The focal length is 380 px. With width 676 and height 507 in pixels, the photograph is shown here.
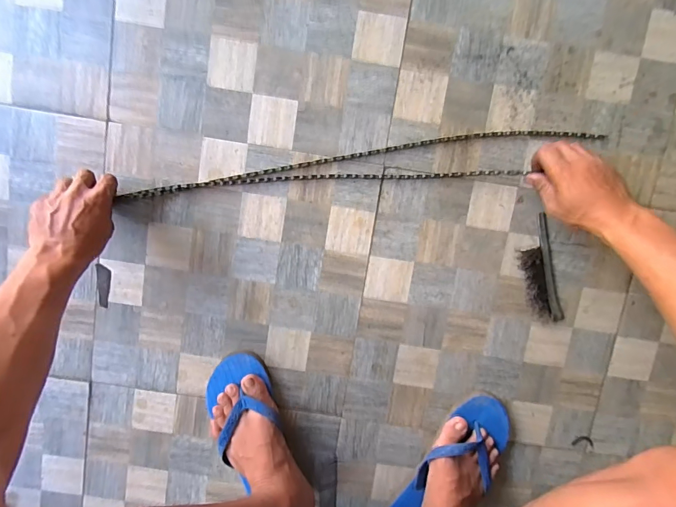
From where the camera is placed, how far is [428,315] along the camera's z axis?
0.583 metres

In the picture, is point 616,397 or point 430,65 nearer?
point 430,65

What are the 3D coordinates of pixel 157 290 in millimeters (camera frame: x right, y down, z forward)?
(-274, 57, 575)

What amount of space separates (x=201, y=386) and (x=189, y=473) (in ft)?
0.495

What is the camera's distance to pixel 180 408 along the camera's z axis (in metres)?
0.602

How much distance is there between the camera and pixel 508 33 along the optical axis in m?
0.523

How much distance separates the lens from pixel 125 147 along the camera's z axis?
0.541 meters

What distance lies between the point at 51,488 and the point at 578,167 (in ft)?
3.004

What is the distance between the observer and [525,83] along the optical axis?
53.4 cm

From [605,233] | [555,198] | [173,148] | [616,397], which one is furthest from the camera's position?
[616,397]

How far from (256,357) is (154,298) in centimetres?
17.9

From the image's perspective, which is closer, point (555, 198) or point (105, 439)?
point (555, 198)

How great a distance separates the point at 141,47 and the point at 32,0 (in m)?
0.151

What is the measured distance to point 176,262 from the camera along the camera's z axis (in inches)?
22.35

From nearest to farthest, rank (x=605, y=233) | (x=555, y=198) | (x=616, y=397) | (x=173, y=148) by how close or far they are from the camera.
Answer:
(x=605, y=233)
(x=555, y=198)
(x=173, y=148)
(x=616, y=397)

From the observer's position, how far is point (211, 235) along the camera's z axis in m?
0.560

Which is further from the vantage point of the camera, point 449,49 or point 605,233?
point 449,49

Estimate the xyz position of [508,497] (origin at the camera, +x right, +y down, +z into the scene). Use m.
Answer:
(0.280, 0.400, 0.622)

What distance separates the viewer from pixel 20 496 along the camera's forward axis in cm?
61.8

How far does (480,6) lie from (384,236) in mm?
340

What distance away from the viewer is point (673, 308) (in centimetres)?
36.9

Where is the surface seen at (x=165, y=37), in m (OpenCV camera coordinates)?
(-0.236, -0.295, 0.518)

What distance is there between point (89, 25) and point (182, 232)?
30.3cm
